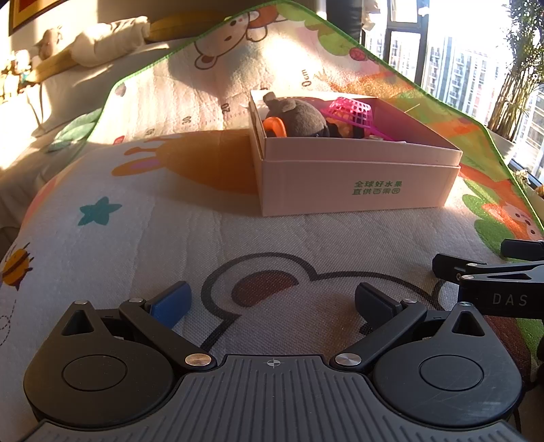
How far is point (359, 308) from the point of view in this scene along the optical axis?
0.434 feet

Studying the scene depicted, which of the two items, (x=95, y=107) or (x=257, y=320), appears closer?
(x=257, y=320)

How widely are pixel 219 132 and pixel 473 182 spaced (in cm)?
39.2

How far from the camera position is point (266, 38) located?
1.630 feet

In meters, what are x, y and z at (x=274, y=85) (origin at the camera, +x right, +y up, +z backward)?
(0.005, 0.322, -0.527)

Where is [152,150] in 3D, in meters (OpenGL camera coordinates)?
(-0.162, 0.099, -0.307)

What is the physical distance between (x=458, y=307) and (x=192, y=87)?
0.690m

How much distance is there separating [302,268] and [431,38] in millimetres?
3005

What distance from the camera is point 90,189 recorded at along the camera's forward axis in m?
0.230

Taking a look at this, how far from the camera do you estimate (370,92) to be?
0.493 m

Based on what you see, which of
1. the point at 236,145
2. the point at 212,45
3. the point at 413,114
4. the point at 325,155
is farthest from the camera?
the point at 212,45

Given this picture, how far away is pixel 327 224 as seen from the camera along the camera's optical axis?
0.206m

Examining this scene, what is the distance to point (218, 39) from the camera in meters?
0.530

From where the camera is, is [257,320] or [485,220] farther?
[485,220]

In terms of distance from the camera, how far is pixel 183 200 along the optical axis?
0.224 metres

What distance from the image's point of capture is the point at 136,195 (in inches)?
8.89

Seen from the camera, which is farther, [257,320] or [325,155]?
[325,155]

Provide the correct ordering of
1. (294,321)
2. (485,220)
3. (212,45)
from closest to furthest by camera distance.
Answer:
(294,321) < (485,220) < (212,45)

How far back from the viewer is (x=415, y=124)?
256mm

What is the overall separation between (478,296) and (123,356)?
6.19 inches

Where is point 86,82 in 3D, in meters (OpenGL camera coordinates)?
(-0.880, 0.673, -0.817)

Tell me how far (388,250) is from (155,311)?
0.548 ft

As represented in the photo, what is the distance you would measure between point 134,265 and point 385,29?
3.620m
